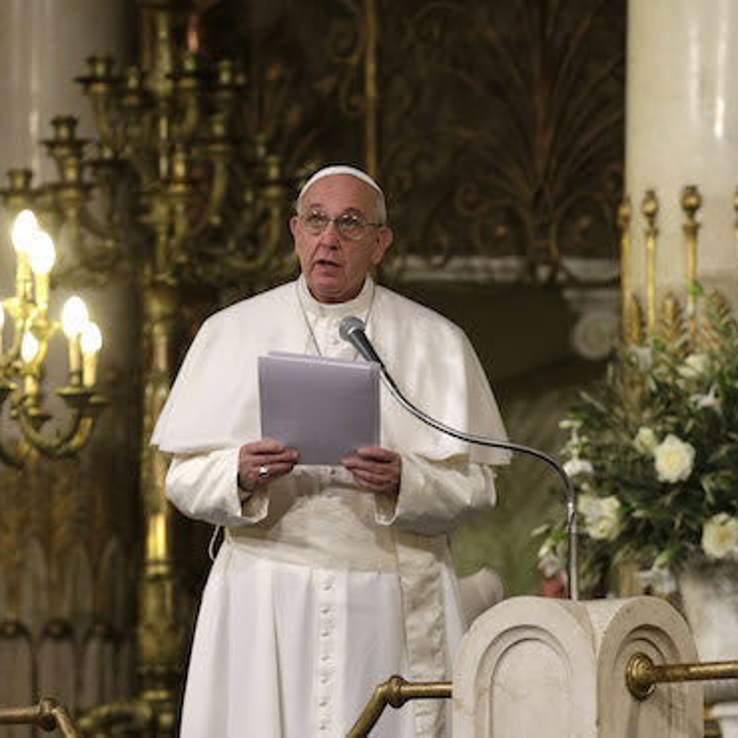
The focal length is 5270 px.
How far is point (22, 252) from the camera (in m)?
15.71
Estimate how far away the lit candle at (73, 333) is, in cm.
1587.5
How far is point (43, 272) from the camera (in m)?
15.77
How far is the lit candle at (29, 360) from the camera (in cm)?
1596.9
